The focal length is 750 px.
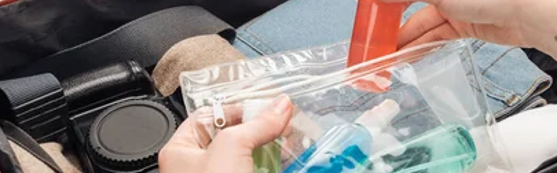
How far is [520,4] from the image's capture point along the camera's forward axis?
48 centimetres

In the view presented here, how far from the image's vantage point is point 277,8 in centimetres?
78

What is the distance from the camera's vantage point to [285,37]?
2.45 ft

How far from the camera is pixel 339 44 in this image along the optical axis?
580 mm

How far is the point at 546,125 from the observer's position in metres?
0.57

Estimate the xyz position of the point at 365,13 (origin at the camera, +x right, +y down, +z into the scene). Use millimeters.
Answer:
(59, -50, 512)

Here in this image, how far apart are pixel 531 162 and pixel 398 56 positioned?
0.13 metres

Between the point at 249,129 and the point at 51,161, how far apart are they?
19 centimetres

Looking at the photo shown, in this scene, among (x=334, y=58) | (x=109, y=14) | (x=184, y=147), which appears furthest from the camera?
(x=109, y=14)

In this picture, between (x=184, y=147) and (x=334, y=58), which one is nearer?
(x=184, y=147)

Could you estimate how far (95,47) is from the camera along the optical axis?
26.6 inches

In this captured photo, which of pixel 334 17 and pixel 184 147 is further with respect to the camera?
pixel 334 17

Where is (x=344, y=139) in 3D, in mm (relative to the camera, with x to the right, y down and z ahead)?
(41, 33, 470)

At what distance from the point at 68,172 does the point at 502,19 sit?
346mm

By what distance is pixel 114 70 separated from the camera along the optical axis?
0.65 metres

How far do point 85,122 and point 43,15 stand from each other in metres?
0.10

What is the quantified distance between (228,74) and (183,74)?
32 mm

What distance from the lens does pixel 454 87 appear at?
20.8 inches

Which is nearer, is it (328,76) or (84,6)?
(328,76)

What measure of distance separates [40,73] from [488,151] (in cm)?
39

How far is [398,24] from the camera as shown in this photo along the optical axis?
0.51 m

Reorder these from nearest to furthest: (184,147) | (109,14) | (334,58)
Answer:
1. (184,147)
2. (334,58)
3. (109,14)

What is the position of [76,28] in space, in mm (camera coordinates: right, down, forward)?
(-180, -52, 671)
